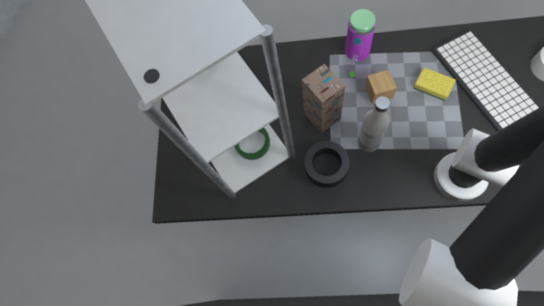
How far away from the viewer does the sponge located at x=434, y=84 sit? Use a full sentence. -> From the viewpoint of this photo, the sponge located at x=434, y=84 is 39.8 inches away.
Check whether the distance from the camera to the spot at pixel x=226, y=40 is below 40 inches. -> Yep
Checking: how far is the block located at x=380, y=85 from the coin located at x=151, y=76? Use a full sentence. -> Measured point to point, the block located at x=380, y=85 and the coin located at x=151, y=76 are 26.2 inches apart.
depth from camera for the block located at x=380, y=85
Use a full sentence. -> The depth of the block located at x=380, y=85 is 39.0 inches.
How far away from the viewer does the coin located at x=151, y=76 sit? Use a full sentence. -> The depth of the coin located at x=151, y=76 is 20.0 inches.
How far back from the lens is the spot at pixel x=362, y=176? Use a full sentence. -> From the look of it, the spot at pixel x=362, y=176 is 38.4 inches from the camera.
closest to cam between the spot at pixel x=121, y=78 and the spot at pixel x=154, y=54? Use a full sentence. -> Checking the spot at pixel x=121, y=78 against the spot at pixel x=154, y=54, the one with less depth is the spot at pixel x=154, y=54.
